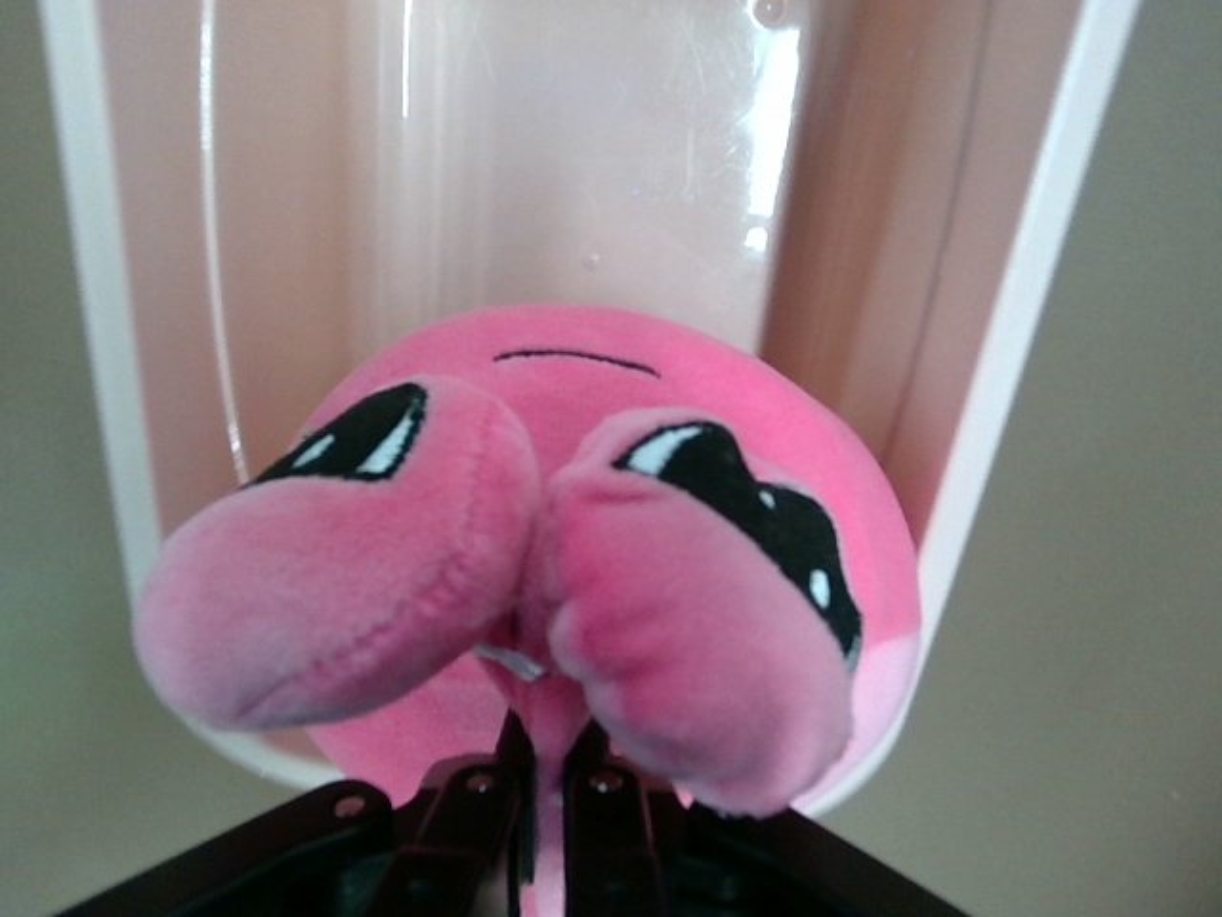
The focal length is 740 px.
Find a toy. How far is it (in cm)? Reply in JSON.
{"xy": [562, 514], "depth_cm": 10.4}
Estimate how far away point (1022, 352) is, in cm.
19.2
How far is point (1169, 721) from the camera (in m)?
0.380
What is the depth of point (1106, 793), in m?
0.399
